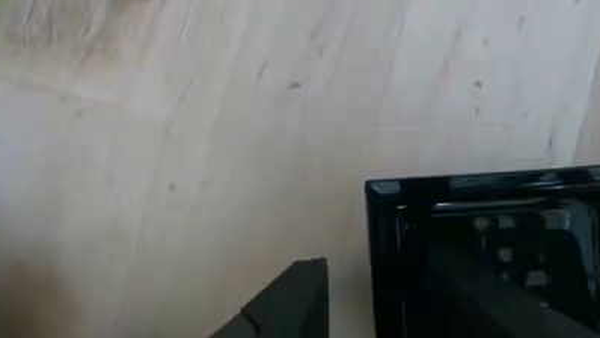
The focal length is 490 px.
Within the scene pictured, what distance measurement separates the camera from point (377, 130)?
0.110m

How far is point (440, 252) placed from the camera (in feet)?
0.322

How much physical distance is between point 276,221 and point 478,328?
0.051 meters

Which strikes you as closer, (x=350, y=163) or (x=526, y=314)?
(x=526, y=314)

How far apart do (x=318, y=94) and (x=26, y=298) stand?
0.082m

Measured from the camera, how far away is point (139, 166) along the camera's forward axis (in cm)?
11.3

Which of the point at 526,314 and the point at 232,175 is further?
the point at 232,175

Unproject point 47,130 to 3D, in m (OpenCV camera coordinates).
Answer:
(-0.058, -0.009, 0.115)

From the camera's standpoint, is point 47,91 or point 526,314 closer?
point 526,314

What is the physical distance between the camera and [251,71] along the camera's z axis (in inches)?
4.41

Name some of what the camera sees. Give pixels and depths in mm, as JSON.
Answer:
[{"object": "square plate", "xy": [519, 266], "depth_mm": 97}]

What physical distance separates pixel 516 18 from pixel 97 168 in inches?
3.99

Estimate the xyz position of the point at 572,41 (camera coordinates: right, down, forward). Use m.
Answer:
(0.062, -0.029, 0.107)

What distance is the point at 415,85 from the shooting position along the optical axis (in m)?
0.110

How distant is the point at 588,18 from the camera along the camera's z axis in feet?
0.352

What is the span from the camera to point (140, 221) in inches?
4.44

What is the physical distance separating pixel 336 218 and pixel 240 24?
0.049 metres

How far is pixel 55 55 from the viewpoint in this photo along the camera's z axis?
0.115 m
